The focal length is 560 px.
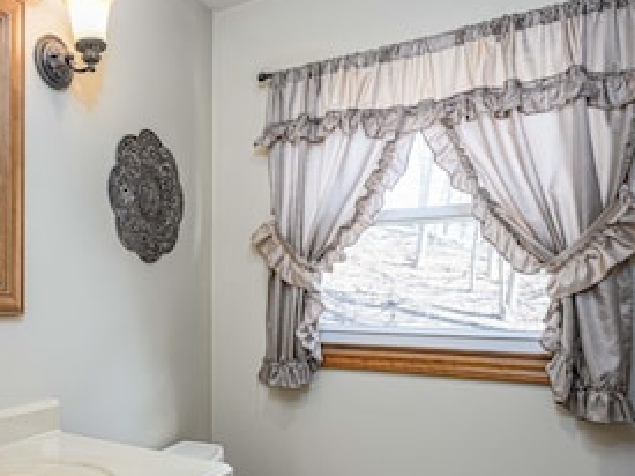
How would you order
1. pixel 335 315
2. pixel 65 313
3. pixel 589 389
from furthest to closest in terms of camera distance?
pixel 335 315
pixel 589 389
pixel 65 313

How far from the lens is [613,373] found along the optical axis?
186 centimetres

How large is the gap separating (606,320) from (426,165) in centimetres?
72

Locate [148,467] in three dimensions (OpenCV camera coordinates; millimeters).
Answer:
(-388, 532, 1196)

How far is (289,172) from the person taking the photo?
223cm

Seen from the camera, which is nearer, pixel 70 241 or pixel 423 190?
pixel 70 241

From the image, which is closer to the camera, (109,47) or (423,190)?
(109,47)

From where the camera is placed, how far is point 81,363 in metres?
1.58

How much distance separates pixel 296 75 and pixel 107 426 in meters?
1.47

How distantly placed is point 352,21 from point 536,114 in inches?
28.5

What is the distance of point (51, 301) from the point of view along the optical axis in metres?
1.48

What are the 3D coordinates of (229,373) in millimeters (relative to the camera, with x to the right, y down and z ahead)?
(-381, 570, 2300)

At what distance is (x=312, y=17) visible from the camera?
2.32 meters

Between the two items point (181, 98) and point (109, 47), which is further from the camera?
point (181, 98)

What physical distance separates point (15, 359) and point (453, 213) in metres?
1.51

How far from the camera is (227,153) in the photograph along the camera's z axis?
2374 millimetres

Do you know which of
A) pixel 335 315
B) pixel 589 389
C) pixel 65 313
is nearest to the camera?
pixel 65 313

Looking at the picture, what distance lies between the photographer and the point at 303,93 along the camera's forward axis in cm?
225

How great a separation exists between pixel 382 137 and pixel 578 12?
615mm

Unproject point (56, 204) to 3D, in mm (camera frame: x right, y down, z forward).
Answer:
(-764, -103, 1515)

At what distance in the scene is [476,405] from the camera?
79.5 inches

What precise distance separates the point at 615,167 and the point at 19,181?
1675 mm

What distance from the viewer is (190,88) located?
7.42 ft
